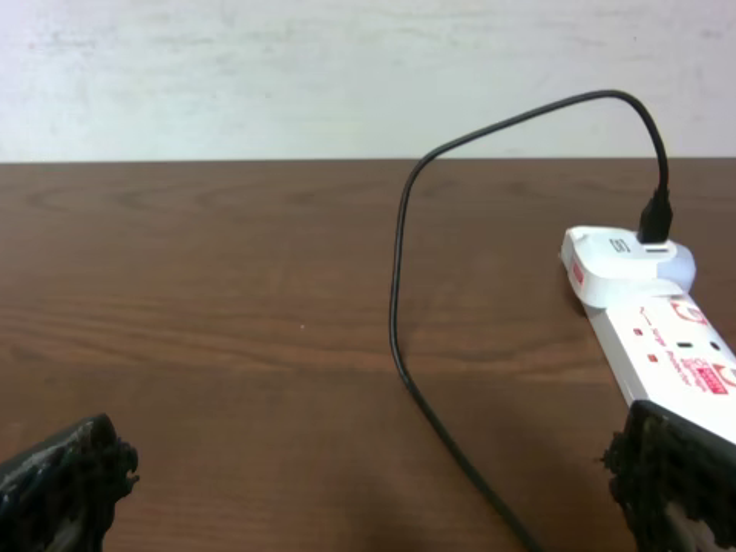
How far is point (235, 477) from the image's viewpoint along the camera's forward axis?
0.851ft

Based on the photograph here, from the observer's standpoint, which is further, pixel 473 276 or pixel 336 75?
pixel 336 75

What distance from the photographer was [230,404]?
301mm

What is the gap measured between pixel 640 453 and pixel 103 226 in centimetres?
52.6

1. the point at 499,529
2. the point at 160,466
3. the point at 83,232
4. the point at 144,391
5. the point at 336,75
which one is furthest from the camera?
the point at 336,75

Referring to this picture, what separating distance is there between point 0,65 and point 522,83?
0.599 m

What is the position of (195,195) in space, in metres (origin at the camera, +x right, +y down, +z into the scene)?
(-0.190, -0.089, 0.545)

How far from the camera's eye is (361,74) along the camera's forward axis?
55.1 cm

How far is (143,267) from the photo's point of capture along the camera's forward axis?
43.1cm

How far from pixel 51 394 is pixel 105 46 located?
419mm

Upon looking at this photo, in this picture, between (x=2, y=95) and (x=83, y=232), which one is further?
(x=2, y=95)

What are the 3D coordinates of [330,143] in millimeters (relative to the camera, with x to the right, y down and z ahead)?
(-45, -160, 599)

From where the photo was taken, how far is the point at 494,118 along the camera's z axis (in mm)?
569

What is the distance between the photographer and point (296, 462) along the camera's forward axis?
0.266m

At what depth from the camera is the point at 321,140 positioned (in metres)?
0.597

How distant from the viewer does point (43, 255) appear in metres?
0.458

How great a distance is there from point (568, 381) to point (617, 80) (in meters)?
0.388

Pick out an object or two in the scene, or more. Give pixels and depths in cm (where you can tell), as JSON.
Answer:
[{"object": "socket", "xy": [678, 353], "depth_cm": 28.7}, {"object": "cable", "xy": [394, 307]}, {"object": "white wall", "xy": [331, 77], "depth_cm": 55.4}]
